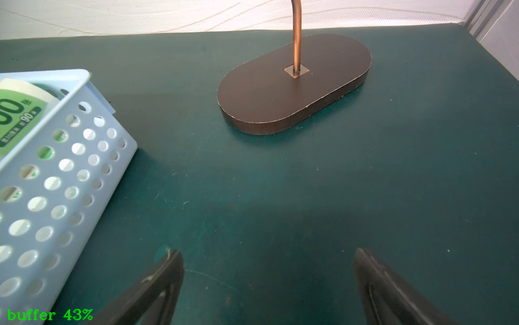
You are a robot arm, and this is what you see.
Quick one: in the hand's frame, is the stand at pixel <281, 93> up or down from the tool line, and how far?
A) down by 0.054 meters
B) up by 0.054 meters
B

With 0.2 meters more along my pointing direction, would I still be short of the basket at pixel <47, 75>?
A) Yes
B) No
B

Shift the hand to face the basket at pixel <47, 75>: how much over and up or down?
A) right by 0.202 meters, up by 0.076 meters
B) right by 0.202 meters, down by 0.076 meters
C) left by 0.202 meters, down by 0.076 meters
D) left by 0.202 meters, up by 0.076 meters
D

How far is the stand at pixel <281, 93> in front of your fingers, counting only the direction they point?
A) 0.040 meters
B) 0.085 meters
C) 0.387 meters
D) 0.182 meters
D

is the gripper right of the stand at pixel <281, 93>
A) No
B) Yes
A

